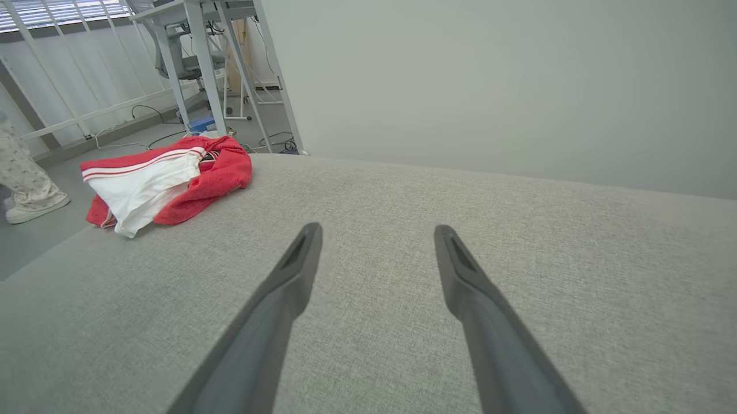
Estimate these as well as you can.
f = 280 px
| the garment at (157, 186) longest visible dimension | 24.3cm |
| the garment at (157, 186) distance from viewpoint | 36.5cm |
